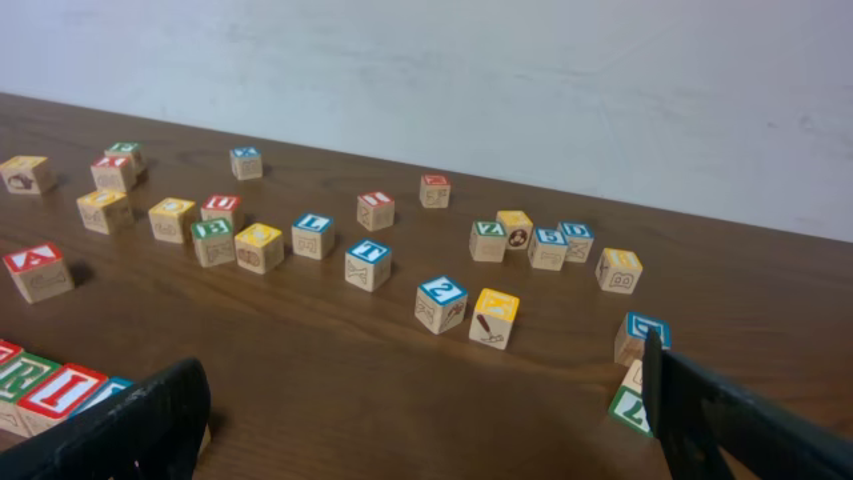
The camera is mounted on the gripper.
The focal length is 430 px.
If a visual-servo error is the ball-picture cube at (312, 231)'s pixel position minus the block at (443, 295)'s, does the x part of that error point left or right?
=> left
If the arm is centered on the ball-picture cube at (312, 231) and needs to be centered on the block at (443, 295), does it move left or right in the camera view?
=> right
